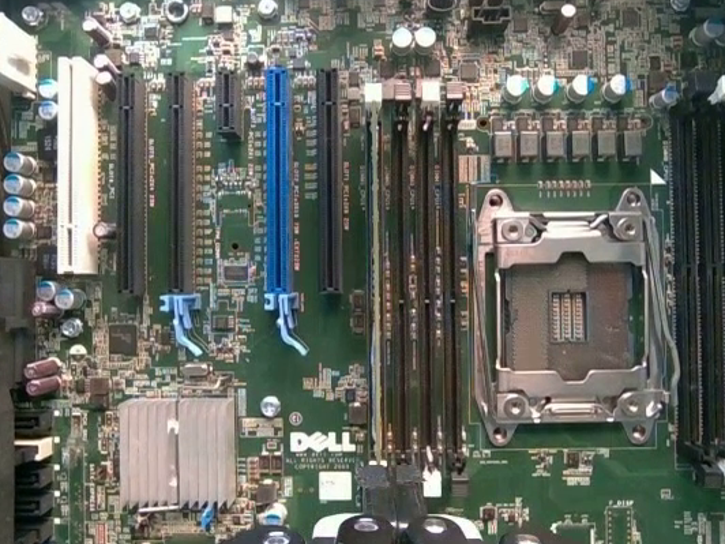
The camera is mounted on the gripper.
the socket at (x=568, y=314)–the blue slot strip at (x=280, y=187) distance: 12.9cm
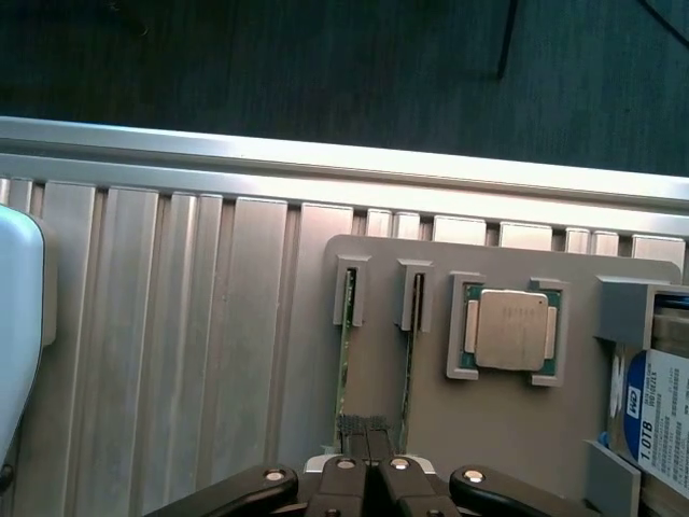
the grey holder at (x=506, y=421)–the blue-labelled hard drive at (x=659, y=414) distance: 7.4cm
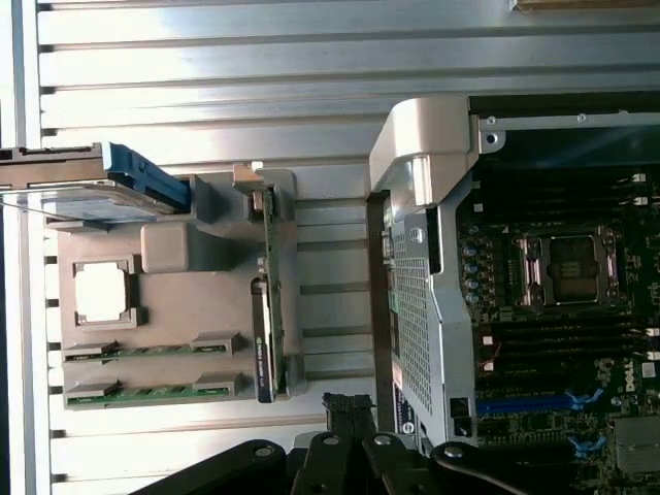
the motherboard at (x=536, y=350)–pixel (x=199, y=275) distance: 31.0cm
